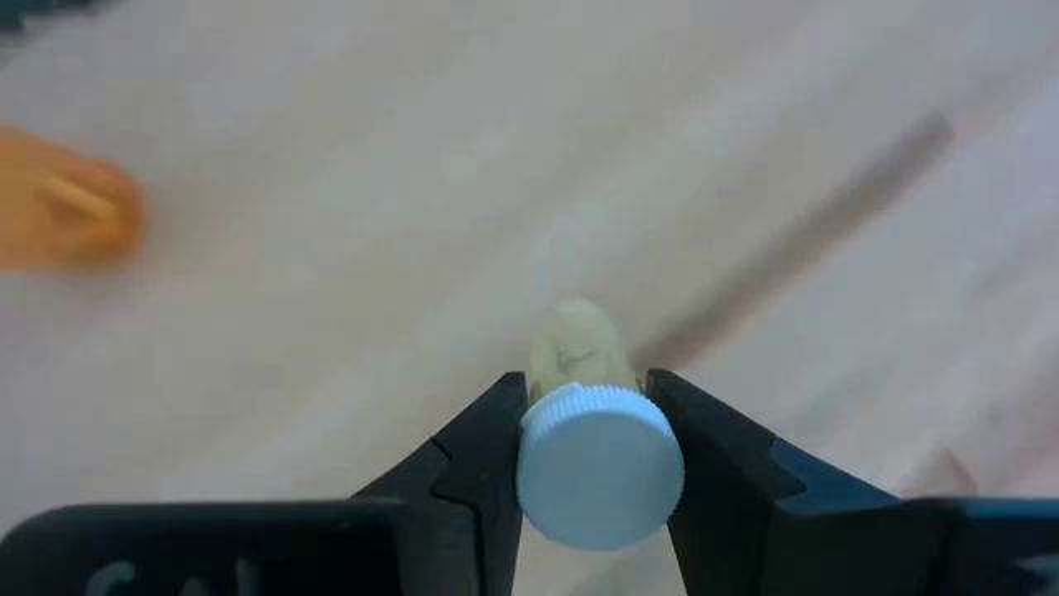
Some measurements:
Do you know how wide the white cap is? A rough figure will do.
1 inch.
Length of the straight line joining the orange bottle seen at (71,206) and the white cap seen at (601,461)? A rough figure will do.
7 inches.
In this picture, how far from the camera is the orange bottle? A rough figure will do.
6 inches.
What's the depth of the white cap in this frame? A rough figure will do.
3 inches.
